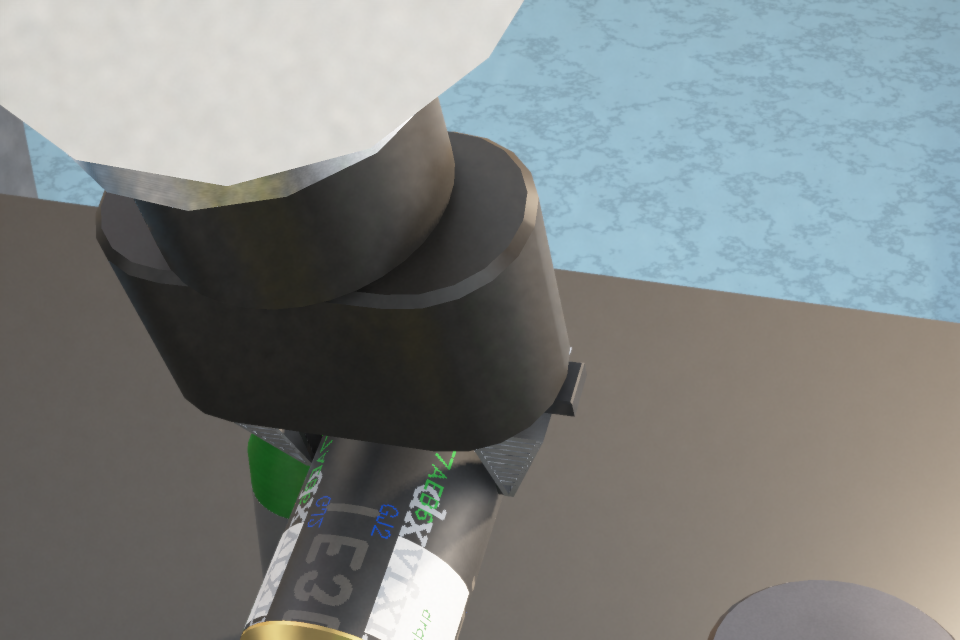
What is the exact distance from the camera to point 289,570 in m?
0.376

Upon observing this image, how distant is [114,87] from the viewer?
0.213 metres

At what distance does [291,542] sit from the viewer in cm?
38.4

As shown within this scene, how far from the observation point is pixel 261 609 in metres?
0.374

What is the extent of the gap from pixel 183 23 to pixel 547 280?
13.8 centimetres

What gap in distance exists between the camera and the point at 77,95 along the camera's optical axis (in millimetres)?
211

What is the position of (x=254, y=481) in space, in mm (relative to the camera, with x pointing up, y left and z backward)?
(-57, 79, -527)

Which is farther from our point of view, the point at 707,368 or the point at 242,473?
the point at 707,368

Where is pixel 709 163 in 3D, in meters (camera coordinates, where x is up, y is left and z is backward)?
(0.275, -0.403, -2.623)

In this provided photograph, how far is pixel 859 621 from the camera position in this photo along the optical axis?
0.437 metres

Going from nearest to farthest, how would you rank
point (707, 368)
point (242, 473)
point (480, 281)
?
point (480, 281) < point (242, 473) < point (707, 368)

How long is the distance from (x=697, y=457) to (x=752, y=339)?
0.342ft

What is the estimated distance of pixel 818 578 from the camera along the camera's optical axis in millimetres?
625

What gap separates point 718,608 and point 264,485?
0.670 ft

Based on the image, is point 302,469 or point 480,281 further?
point 302,469

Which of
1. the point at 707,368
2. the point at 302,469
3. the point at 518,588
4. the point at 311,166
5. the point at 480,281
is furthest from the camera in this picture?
the point at 707,368

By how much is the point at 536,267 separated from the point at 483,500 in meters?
0.095

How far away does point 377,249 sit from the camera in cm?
30.5

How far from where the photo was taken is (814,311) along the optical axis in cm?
79.4

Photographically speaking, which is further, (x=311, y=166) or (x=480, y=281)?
(x=480, y=281)

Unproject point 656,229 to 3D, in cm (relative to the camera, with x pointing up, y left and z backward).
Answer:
(14.7, -28.7, -243.4)

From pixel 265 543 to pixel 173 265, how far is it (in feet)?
0.791

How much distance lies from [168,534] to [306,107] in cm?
45.4
